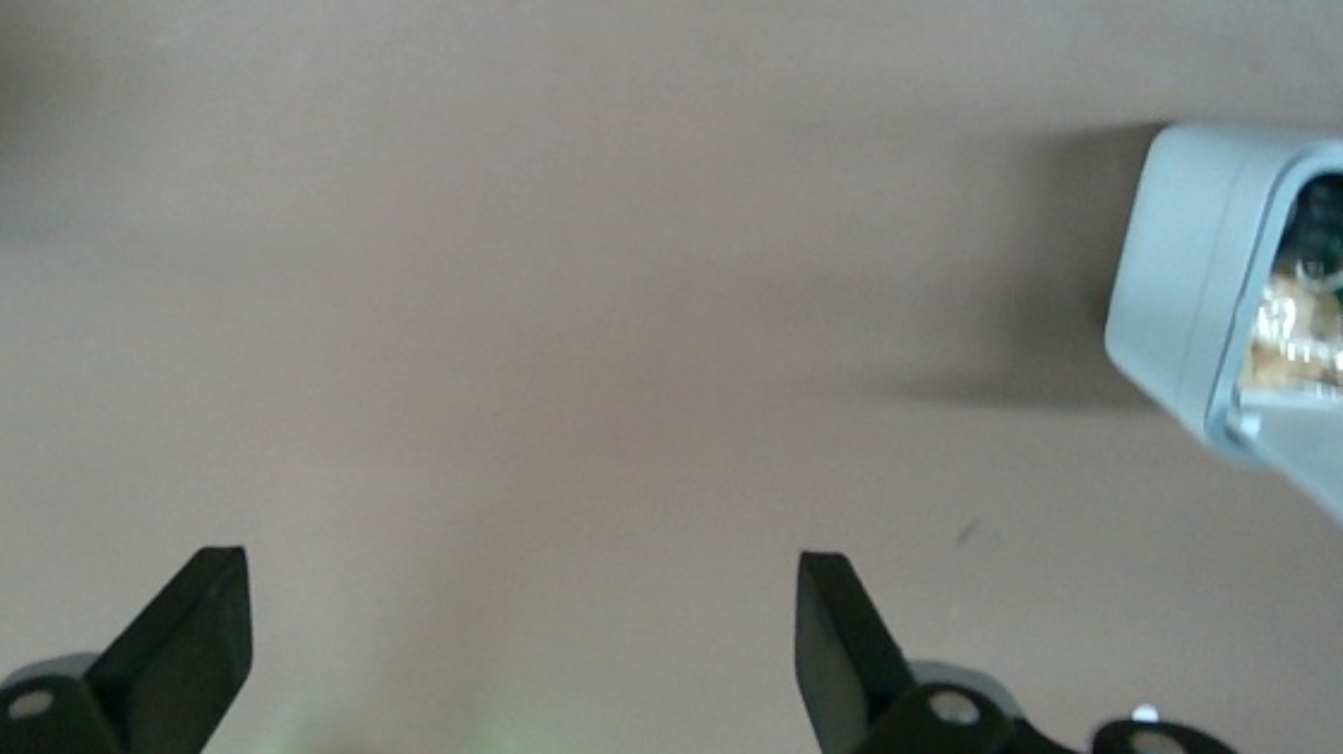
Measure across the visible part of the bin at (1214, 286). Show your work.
True size ≈ 15.9 cm
Opposite edges: (1224, 126), (1224, 455)
Size in the image = 455 - 126 = 329 px
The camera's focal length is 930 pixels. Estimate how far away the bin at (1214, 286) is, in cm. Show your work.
Depth = focal length * true size / size in the image = 930 * 15.9 / 329 = 44.9 cm
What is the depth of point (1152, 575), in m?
0.577
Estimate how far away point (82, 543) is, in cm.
63.0
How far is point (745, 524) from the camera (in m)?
0.588
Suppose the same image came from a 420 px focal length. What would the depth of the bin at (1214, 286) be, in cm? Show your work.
Depth = focal length * true size / size in the image = 420 * 15.9 / 329 = 20.3 cm
